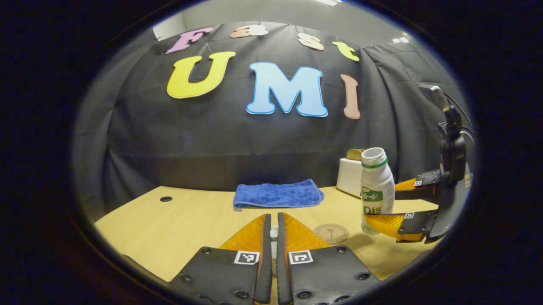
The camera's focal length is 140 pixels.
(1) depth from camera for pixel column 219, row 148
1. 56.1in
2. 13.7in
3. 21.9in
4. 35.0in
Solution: 3.
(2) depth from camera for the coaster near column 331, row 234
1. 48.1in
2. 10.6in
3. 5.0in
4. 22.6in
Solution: 2.
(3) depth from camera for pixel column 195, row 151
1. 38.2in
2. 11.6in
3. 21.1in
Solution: 3.
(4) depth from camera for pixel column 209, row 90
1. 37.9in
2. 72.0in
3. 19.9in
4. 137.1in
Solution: 3.
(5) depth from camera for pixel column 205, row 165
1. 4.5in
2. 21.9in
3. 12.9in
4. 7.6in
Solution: 2.
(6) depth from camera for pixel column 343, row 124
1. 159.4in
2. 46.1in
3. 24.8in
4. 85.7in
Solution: 3.
